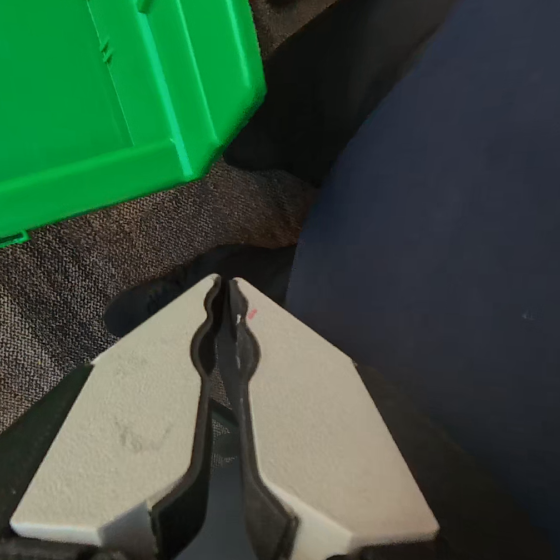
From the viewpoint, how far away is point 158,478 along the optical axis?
0.220 ft

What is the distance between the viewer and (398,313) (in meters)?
0.17

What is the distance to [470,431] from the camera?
0.14m

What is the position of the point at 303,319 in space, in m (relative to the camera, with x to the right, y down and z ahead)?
(0.010, 0.021, 0.220)

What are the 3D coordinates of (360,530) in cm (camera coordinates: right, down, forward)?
(1.1, 3.6, 6.3)

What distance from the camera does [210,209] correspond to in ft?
3.05

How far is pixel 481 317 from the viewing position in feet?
0.48

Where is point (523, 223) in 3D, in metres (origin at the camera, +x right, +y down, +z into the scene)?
(0.070, -0.015, 0.144)

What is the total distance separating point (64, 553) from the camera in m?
0.06

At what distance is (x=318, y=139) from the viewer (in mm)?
415

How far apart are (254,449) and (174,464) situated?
0.01 metres

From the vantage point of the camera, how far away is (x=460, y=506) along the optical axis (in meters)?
0.07

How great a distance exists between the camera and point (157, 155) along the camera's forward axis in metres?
0.15
